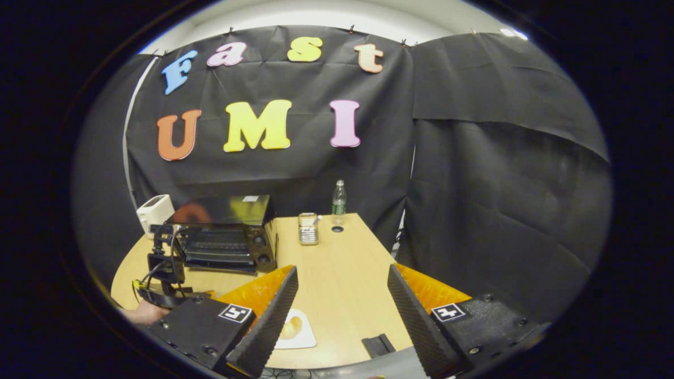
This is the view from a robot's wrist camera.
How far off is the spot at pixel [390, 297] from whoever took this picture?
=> 38.4 cm
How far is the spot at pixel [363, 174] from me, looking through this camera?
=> 106.1 cm
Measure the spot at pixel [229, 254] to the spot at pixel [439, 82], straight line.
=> 136.1 cm
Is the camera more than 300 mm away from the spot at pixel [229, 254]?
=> yes
